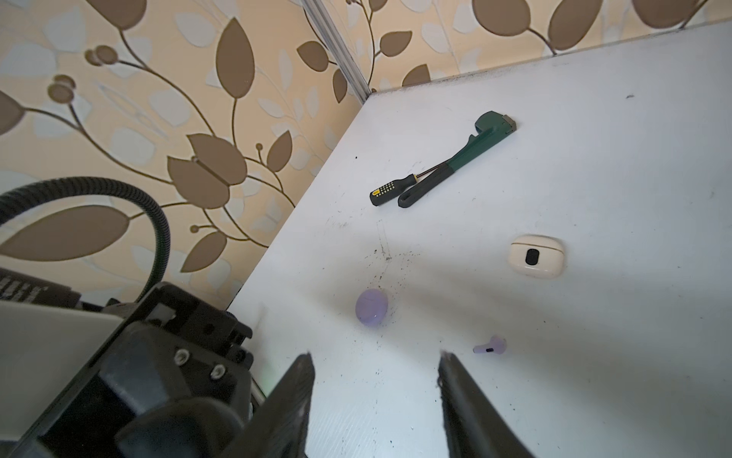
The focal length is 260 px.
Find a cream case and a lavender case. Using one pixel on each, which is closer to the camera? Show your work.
Cream case: at (536, 258), depth ≈ 28.5 cm
Lavender case: at (372, 307), depth ≈ 36.3 cm
Depths: 28.5 < 36.3
Answer: cream case
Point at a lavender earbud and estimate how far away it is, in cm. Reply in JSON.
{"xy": [491, 345], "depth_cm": 27.8}
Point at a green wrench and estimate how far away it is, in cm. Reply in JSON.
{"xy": [459, 162], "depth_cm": 43.5}
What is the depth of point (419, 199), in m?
0.454
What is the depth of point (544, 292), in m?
0.284
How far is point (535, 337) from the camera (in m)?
0.268
